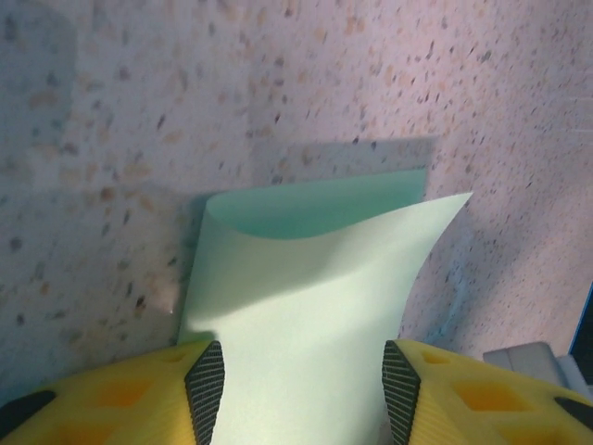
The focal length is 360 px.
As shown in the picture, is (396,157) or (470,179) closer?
(396,157)

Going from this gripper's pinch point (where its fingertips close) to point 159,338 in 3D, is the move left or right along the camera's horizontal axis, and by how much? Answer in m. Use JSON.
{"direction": "left", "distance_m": 0.033}

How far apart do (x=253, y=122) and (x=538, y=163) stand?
0.197 meters

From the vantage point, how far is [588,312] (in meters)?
0.535

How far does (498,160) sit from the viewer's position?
0.171m

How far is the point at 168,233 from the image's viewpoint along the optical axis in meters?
0.077

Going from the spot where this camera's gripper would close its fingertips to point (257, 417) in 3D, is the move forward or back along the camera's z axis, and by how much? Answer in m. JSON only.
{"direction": "forward", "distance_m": 0.021}

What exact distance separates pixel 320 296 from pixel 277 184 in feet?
0.137

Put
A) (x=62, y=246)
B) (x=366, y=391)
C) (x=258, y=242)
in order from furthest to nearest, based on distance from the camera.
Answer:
(x=366, y=391), (x=258, y=242), (x=62, y=246)

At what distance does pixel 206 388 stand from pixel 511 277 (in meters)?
0.225

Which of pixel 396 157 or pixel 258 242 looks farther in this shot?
pixel 396 157

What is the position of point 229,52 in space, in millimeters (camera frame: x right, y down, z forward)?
(-14, -35, 74)

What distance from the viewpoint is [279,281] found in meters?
0.101

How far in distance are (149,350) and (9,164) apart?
48mm

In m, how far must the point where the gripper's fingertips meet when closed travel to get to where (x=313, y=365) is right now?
0.035

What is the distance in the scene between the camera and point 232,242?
8.7cm

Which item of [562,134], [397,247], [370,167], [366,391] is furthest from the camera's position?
[562,134]

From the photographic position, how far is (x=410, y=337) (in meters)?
0.165

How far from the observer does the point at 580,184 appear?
28.2 centimetres

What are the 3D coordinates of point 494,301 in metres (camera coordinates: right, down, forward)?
(0.126, 0.051, 0.228)

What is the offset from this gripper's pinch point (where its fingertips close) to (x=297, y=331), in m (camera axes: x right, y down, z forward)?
(-0.001, 0.000, 0.020)

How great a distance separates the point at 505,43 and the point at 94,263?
166 millimetres

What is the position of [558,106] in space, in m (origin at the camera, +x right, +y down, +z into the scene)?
(0.148, -0.066, 0.202)

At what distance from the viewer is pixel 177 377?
0.067 meters

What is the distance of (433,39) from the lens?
0.114 meters

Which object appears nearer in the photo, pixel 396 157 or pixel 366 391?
pixel 396 157

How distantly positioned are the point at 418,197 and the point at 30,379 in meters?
0.124
